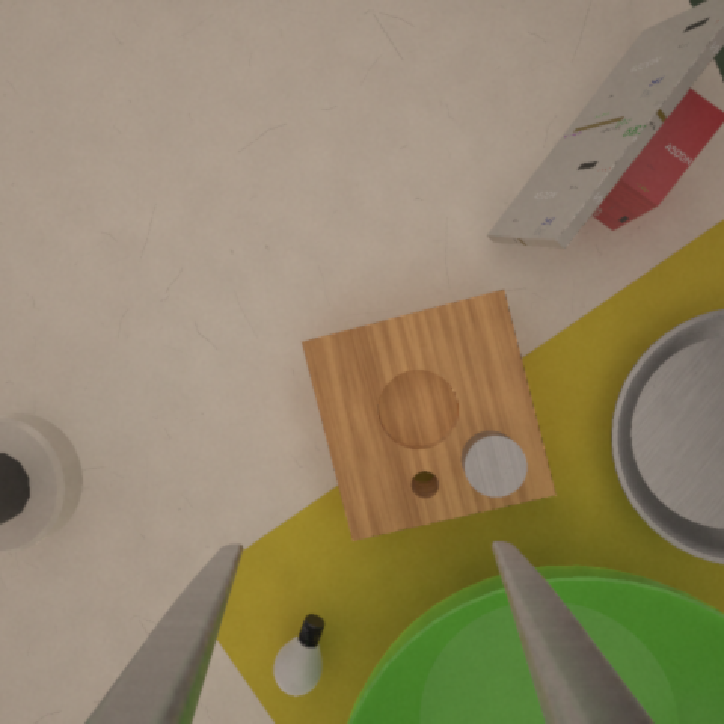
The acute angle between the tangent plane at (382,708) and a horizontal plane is 48°.
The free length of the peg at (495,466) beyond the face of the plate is 0.017 meters.
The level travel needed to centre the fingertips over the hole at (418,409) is 0.033 meters.
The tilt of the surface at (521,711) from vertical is 90°.
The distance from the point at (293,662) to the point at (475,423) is 0.185 meters.
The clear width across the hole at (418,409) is 0.046 meters.
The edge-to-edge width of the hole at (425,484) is 0.016 meters.
